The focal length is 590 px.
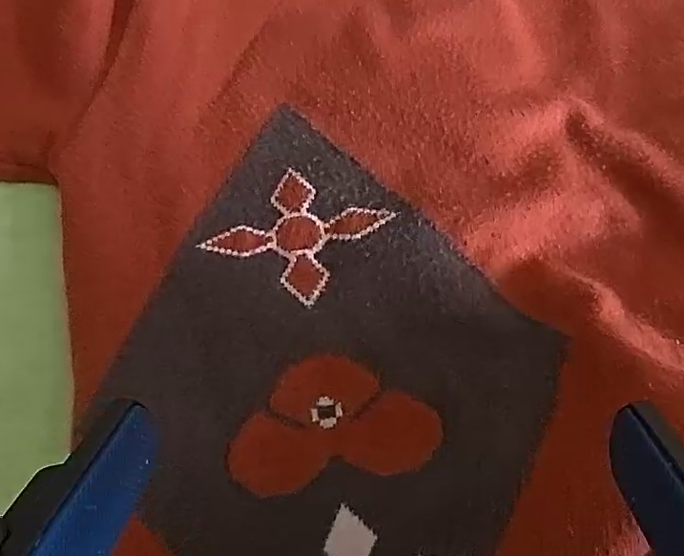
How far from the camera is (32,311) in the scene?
0.719ft

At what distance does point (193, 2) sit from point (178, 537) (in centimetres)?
24.4

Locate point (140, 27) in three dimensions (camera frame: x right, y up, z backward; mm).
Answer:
(-102, 122, -261)

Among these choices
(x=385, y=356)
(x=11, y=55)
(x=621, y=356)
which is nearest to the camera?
(x=621, y=356)

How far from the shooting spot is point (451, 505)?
17.3 cm

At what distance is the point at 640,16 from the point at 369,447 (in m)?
0.259

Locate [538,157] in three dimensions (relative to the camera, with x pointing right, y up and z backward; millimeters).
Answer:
(82, 50, -234)

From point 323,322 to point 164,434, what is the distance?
6.8cm

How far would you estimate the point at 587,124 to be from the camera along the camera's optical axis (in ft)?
0.789

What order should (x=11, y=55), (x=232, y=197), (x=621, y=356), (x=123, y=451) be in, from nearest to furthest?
(x=123, y=451), (x=621, y=356), (x=232, y=197), (x=11, y=55)

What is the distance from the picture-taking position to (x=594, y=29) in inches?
10.56

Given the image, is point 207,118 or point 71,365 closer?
point 71,365

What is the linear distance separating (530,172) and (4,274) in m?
0.229

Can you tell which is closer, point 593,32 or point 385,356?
point 385,356

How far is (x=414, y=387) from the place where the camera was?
19.4cm

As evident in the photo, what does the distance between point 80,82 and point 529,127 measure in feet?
0.690

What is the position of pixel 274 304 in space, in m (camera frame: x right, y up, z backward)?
(-0.024, -0.009, -0.210)

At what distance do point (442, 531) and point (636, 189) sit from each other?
0.159 m

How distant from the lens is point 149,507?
181 millimetres

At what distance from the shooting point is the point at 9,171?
0.804 ft

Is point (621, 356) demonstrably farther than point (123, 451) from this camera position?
Yes

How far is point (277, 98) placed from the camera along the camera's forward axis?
251 mm

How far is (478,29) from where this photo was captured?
0.265m
